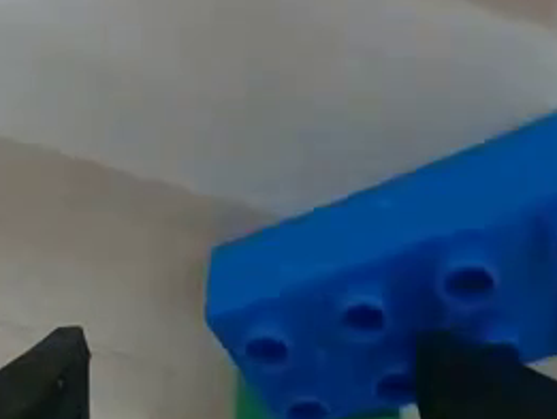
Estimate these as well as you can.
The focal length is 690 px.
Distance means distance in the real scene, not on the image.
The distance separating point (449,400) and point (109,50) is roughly 72 mm.
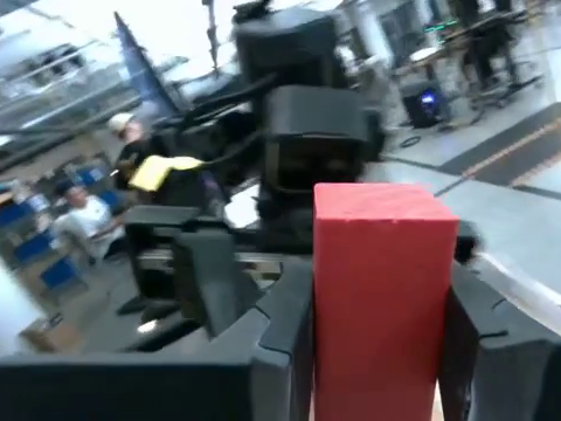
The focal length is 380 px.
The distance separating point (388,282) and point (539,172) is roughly 3168 mm.
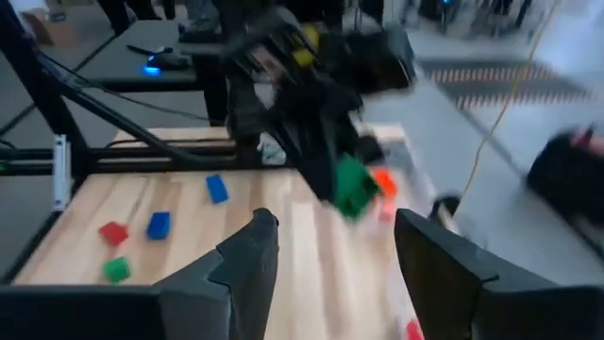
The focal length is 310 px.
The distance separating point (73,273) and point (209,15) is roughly 821 mm.
